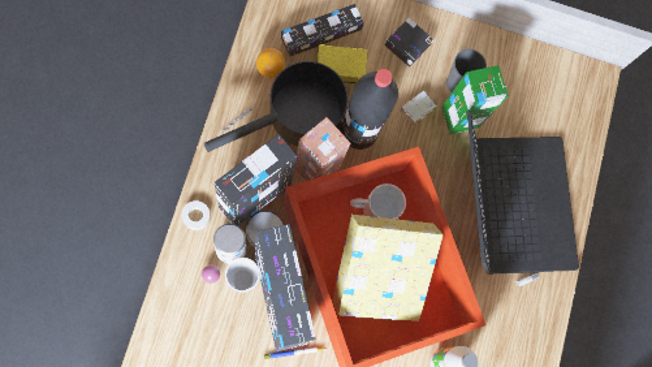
Judging by depth only, is the box at (x=255, y=181) nearer to the viewer than the spot at (x=346, y=189)? Answer yes or no.
yes

Tell me the distance from the camera to the can at (x=229, y=242). (in m) Round it. Tell me briefly.
Estimated at 1.4 m.

Could you check which is nearer to the camera, the spot at (x=319, y=299) or the spot at (x=611, y=159)? Answer in a sentence.
The spot at (x=319, y=299) sits closer.

The spot at (x=366, y=172) is how far from the camera? (in m) Round it. Tell me briefly.
Roughly 1.5 m.

